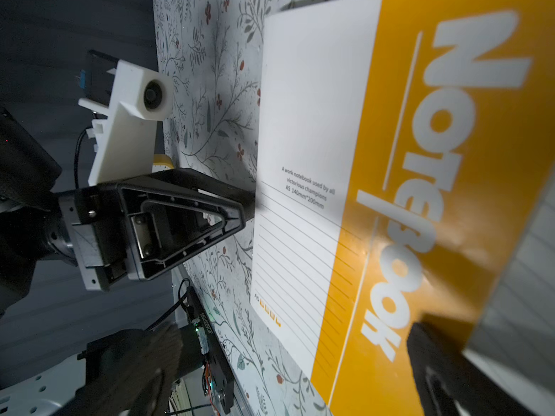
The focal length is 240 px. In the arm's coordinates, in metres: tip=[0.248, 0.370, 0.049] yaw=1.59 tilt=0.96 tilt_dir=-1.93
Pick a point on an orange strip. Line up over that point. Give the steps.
Orange strip: at (408, 210)
Where the gripper would land: (361, 300)
Gap right in the picture ≈ 0.022 m
Gap up in the picture ≈ 0.047 m
Picture right, in the arm's axes = (cos(yaw), sin(yaw)) = (cos(1.59), sin(1.59)) = (-0.019, 1.000)
Picture up, in the arm's axes = (-sin(yaw), cos(yaw)) = (-1.000, -0.019)
Move = gap right · picture right + gap up · picture up = 0.022 · (-0.019, 1.000) + 0.047 · (-1.000, -0.019) = (-0.047, 0.021) m
Target = tip + move = (0.248, 0.370) + (-0.047, 0.021) = (0.201, 0.391) m
Distance to move = √((-0.047)² + 0.021²) = 0.051 m
Lined up to begin with (within 0.02 m)? 0.051 ≥ 0.02, so no
